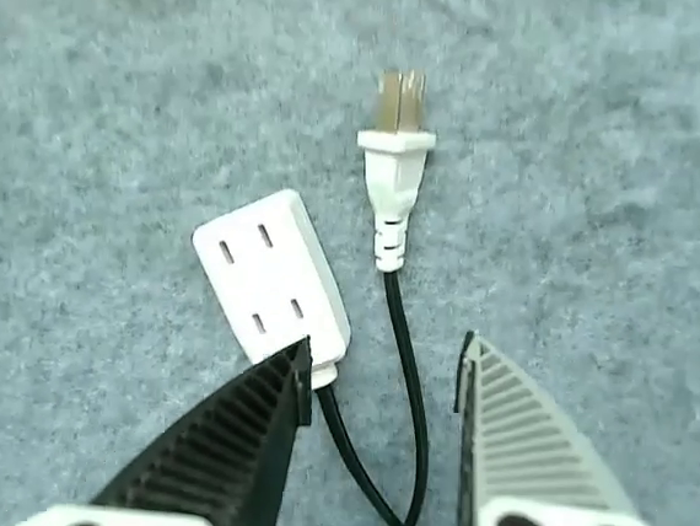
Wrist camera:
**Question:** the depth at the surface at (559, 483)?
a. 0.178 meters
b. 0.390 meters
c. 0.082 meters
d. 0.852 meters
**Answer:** c

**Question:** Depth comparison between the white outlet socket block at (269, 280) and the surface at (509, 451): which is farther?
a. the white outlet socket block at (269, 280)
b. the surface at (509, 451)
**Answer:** a

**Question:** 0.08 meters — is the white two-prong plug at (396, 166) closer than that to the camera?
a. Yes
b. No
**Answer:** b

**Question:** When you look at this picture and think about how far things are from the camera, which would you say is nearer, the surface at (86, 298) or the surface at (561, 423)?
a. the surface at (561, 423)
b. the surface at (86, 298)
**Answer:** a

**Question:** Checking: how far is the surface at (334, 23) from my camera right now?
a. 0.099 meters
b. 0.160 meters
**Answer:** b

